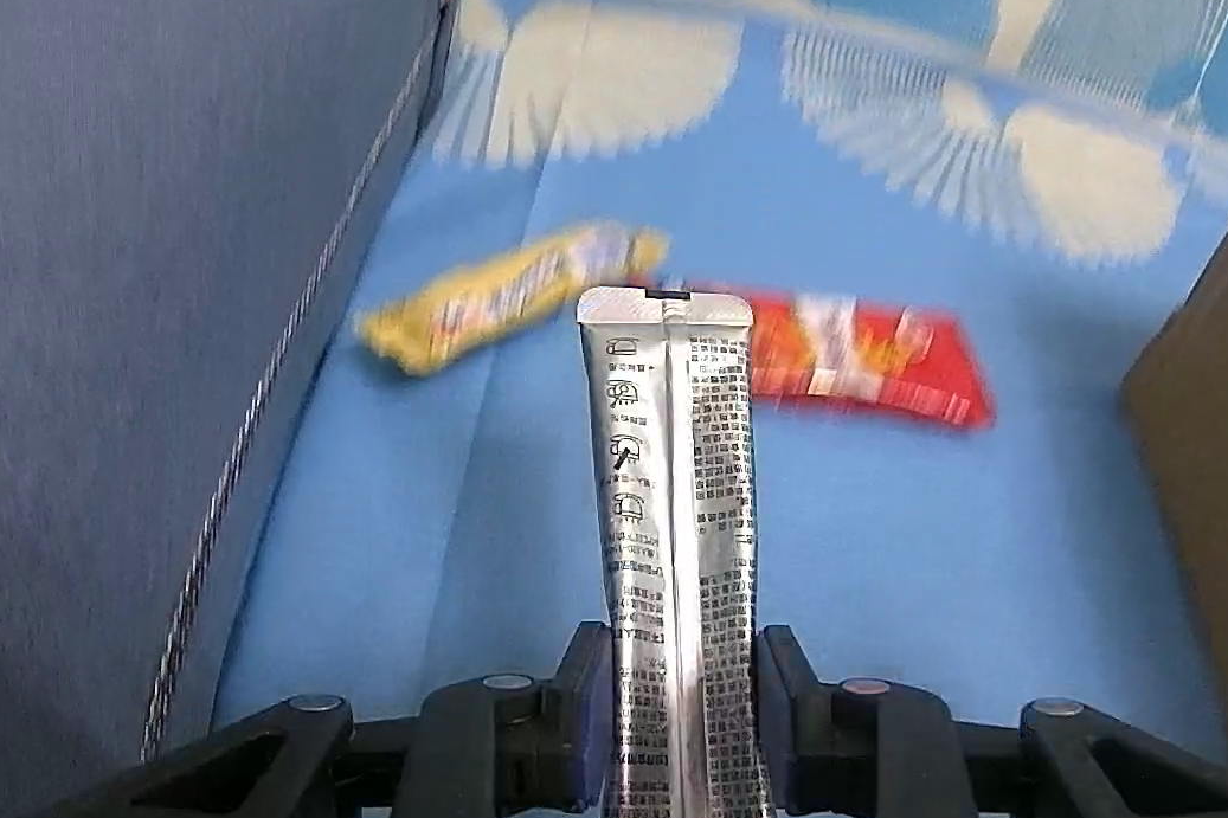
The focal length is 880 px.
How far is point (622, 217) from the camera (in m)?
0.385
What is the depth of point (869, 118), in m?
0.479
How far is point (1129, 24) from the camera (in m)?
0.480
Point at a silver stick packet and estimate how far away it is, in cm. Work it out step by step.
Position in the image: (674, 496)
Edges: (605, 590), (755, 584)
Apparent size = sqrt((755 - 605)**2 + (590 - 584)**2) = 150 px
Physical size ~ 2.7 cm
Depth = focal length * physical size / apparent size = 880 * 2.7 / 150 = 15.8 cm
